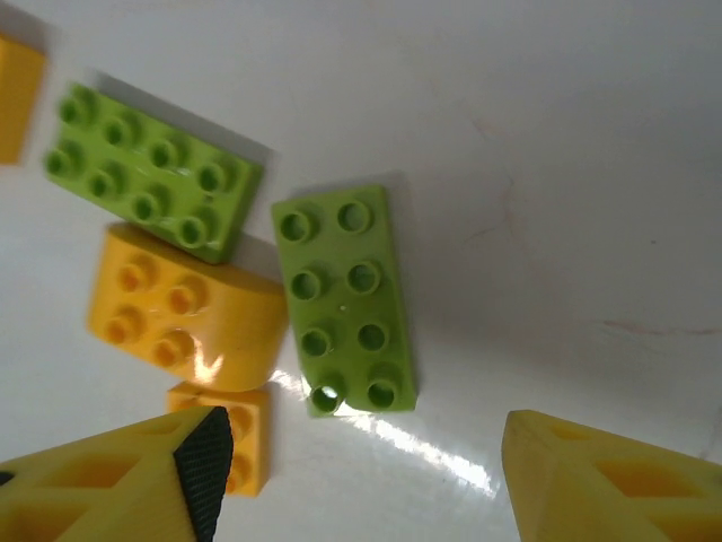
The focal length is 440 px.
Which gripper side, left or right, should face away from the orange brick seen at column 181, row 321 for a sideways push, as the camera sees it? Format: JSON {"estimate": "right"}
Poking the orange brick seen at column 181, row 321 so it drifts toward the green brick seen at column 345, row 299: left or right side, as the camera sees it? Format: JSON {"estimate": "left"}
